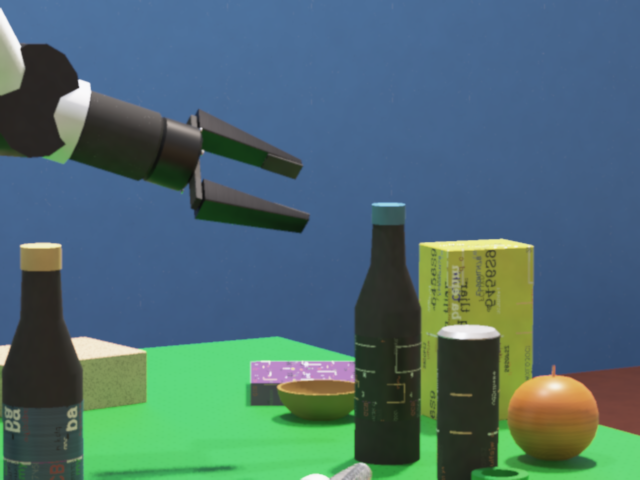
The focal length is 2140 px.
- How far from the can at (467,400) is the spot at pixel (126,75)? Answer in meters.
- about 3.84 metres
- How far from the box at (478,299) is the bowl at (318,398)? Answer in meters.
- about 0.18 metres
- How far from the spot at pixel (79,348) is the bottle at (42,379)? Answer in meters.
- about 0.66 metres
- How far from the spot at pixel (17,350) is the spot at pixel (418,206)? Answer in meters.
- about 4.50 metres
